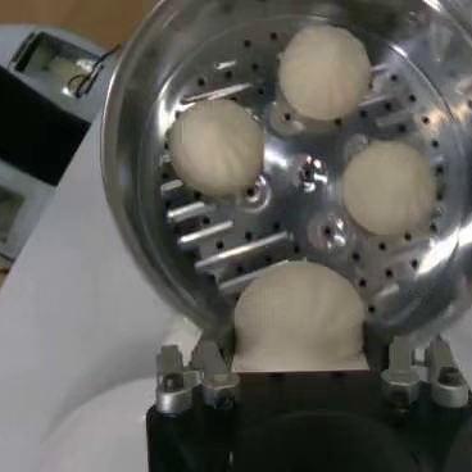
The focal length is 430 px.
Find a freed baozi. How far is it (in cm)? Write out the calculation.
Position in the image: (216, 135)
Opposite edges: (216, 100), (216, 195)
Span in pixels = 195 - 100 = 95 px
Actual span: about 6.8 cm
Depth = focal length * actual span / span in pixels = 430 * 6.8 / 95 = 30.8 cm
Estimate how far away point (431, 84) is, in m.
0.35
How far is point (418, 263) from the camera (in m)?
0.34
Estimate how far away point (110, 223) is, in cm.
48.8
